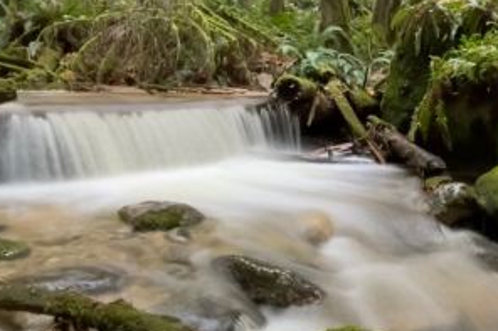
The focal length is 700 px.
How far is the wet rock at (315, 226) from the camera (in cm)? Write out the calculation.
Edges: (301, 228), (334, 228)
Actual size ≈ 25.4 cm
Apparent size = 334 - 301 = 33 px
Distance = focal length * actual size / apparent size = 700 * 25.4 / 33 = 538.8 cm
